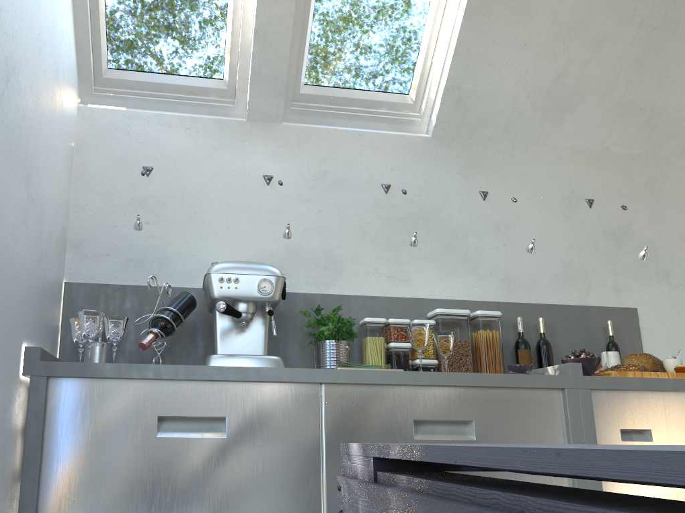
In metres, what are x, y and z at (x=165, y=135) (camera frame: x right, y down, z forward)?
(-0.86, -0.59, 2.85)

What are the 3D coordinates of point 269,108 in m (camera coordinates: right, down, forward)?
(-0.36, -0.74, 2.98)

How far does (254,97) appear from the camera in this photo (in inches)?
116

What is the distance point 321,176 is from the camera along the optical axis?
9.85 feet

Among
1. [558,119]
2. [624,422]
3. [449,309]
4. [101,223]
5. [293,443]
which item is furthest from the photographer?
[558,119]

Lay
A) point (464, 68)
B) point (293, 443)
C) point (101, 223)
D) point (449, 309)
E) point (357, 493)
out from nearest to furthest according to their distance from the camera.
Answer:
point (357, 493) → point (293, 443) → point (101, 223) → point (449, 309) → point (464, 68)

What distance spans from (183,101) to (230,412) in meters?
1.68

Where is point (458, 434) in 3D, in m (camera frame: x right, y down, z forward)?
(0.43, 0.67, 2.23)

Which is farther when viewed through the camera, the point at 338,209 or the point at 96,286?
the point at 338,209

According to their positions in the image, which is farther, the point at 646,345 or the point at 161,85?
the point at 646,345

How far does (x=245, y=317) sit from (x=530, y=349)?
4.62 feet

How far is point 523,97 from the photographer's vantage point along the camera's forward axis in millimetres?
3240

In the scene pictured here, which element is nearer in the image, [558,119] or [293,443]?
[293,443]

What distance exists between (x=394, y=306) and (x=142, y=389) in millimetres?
1343

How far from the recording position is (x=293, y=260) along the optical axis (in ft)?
9.28

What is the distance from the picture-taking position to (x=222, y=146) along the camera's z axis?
2908 millimetres

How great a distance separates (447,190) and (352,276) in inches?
28.2

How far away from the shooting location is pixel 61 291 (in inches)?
97.0

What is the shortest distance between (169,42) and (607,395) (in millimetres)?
2503

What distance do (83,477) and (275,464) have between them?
656 millimetres

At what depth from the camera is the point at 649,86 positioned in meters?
3.36

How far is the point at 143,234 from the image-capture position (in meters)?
2.67

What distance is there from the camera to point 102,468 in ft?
6.05
